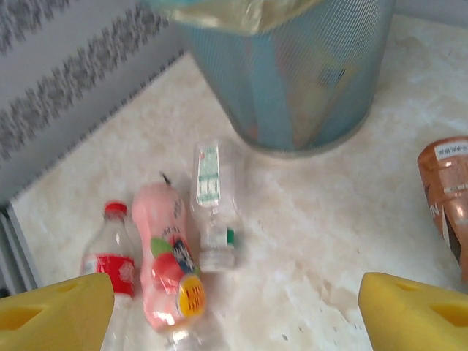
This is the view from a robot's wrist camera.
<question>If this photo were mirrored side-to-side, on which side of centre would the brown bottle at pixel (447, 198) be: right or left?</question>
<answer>left</answer>
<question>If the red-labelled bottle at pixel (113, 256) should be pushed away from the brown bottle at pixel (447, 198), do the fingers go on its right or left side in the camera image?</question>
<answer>right</answer>
